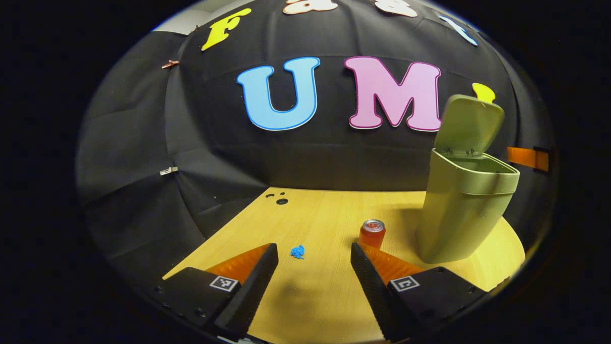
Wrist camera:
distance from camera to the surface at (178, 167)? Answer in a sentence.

The camera is separated from the surface at (178, 167) by 64.5 cm.

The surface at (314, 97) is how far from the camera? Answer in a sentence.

The distance between the lens and the surface at (314, 97) is 51.9 cm.

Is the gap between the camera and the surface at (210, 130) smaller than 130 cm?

yep

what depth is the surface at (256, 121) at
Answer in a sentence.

The surface at (256, 121) appears at a camera distance of 62.2 cm.

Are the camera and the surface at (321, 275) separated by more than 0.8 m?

nope

